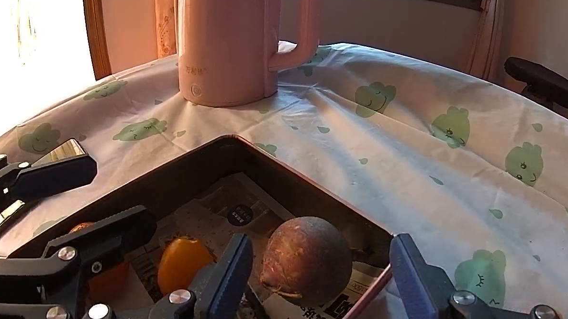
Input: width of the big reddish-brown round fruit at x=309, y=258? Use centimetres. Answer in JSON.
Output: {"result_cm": 4.4}
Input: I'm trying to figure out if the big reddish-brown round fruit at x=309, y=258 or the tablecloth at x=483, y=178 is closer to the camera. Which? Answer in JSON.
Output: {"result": "big reddish-brown round fruit"}
